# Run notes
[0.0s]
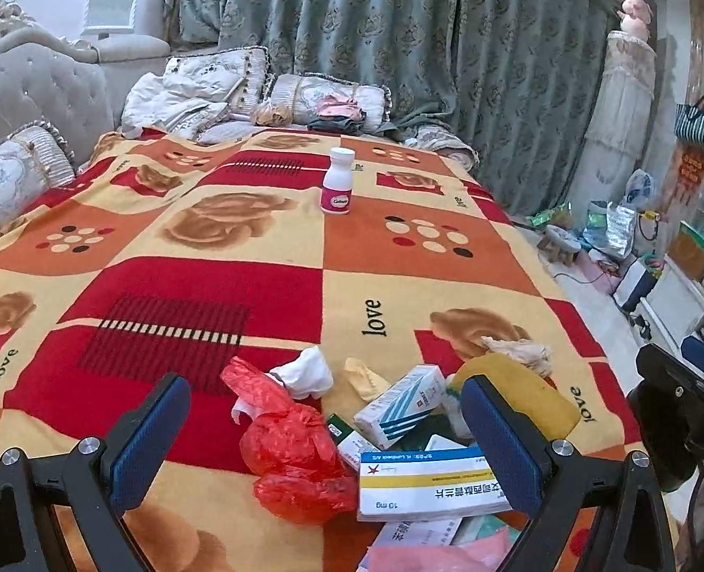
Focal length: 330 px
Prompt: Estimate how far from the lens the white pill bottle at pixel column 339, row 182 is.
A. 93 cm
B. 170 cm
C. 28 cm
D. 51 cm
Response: D

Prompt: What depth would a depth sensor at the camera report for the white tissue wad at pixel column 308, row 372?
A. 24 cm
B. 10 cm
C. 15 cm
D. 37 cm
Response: A

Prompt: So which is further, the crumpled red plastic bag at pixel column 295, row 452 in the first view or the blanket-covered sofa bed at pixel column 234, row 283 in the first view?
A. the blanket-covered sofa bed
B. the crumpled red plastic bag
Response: A

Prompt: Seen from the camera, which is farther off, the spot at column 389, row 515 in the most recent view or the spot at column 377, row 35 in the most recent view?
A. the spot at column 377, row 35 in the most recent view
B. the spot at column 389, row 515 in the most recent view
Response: A

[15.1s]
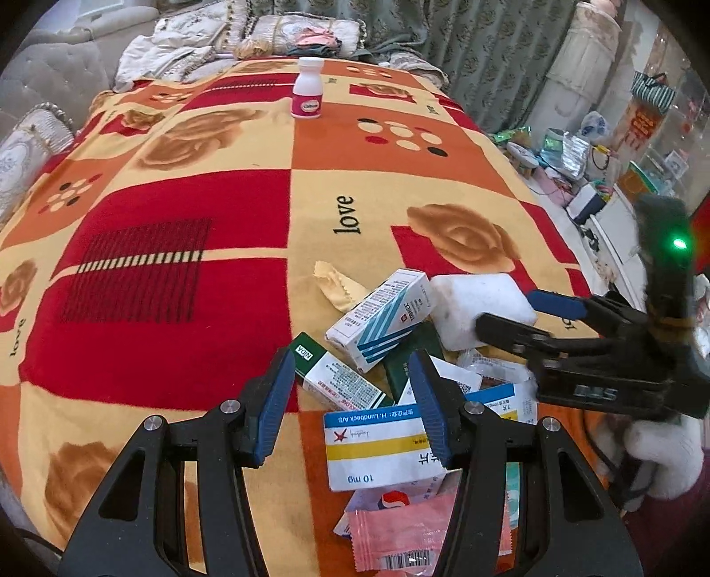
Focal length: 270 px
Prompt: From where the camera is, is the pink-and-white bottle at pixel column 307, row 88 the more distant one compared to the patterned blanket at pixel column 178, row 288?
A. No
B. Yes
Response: B

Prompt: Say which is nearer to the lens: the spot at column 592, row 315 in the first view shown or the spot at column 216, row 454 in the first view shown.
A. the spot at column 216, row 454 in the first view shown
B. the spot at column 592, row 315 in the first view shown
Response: A

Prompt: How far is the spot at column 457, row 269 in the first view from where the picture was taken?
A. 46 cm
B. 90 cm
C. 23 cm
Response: A

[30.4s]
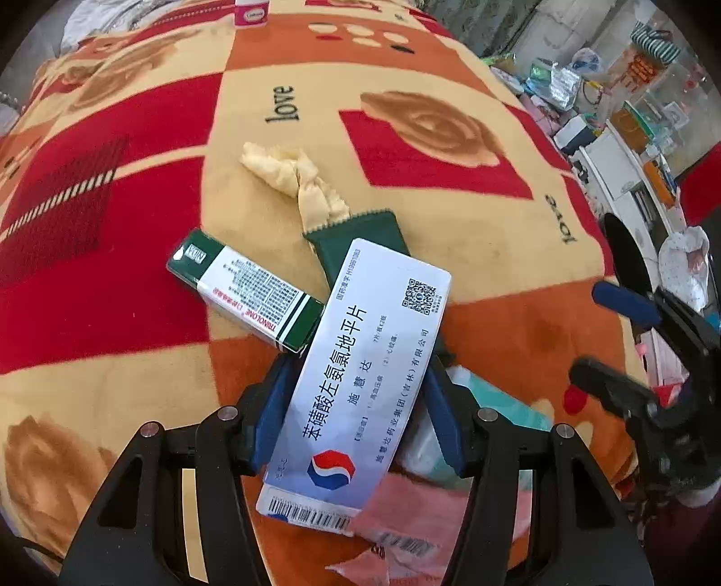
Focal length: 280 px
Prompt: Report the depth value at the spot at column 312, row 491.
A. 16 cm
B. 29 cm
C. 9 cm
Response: C

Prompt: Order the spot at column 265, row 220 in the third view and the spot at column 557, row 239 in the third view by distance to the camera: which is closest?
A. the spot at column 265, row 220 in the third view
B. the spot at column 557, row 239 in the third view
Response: A

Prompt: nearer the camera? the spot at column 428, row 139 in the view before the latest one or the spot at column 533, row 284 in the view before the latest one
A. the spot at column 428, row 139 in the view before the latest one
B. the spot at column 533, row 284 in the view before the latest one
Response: B

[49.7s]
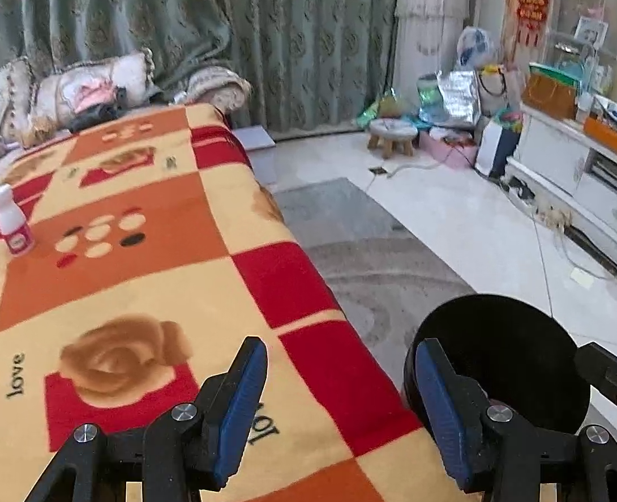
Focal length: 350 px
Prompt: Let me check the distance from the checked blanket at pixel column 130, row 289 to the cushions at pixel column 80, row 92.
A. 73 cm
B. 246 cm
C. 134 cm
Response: C

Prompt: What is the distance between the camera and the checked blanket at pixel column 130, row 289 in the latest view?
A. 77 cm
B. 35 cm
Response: B

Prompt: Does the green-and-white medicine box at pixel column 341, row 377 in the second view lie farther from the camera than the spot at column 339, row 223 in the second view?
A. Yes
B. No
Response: B

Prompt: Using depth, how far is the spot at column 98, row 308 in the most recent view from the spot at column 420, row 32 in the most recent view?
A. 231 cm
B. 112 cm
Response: A

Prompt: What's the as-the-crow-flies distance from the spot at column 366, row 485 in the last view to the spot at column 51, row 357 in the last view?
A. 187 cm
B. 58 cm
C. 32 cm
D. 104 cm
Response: C

